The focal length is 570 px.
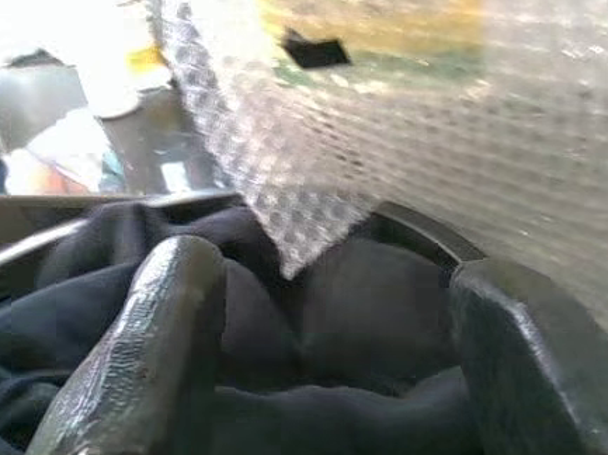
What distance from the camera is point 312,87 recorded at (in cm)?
20.4

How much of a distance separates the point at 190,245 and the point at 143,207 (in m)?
0.159

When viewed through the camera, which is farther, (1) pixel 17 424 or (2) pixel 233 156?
(2) pixel 233 156

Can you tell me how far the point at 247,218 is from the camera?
0.771 feet

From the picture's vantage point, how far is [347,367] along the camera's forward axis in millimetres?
209

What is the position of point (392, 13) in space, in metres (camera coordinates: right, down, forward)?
(0.027, -0.065, 0.172)

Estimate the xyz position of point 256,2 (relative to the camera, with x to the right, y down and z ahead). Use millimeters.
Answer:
(-16, -76, 191)

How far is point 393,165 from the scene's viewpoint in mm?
213

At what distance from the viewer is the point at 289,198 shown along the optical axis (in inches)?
9.12

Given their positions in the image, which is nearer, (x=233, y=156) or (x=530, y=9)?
(x=530, y=9)

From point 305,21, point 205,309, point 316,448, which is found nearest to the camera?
point 205,309

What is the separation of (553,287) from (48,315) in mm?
164

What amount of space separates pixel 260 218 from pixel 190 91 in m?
0.058

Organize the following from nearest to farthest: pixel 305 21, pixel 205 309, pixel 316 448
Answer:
1. pixel 205 309
2. pixel 316 448
3. pixel 305 21

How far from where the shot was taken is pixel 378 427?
0.134m

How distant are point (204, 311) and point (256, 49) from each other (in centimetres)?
14.6

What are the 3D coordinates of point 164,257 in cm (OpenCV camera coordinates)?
(-2.2, 0.5, 9.0)

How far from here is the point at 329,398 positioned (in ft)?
0.475

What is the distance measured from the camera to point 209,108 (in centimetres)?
22.6

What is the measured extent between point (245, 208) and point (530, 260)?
11.3cm

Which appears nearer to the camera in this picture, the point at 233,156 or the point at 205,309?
the point at 205,309

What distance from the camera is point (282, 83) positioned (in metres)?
0.209

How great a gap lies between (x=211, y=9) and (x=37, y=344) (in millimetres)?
129
